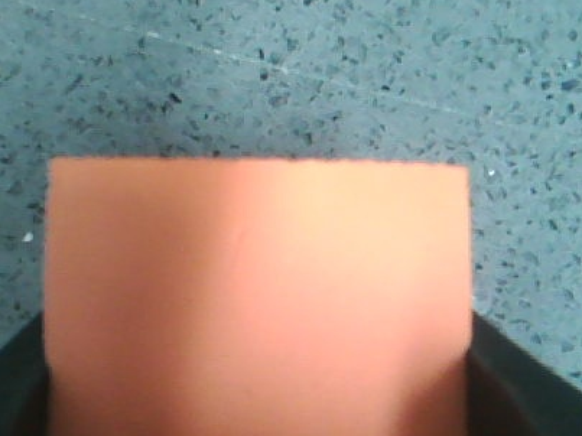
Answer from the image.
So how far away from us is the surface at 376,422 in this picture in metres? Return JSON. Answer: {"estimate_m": 0.096}
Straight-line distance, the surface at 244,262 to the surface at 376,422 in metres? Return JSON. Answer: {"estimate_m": 0.027}
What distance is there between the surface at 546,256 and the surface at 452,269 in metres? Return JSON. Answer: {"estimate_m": 0.072}
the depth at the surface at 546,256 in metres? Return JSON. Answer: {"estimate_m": 0.162}
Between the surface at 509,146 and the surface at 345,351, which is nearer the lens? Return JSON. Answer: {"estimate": "surface at 345,351"}
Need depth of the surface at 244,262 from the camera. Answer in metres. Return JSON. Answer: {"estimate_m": 0.094}
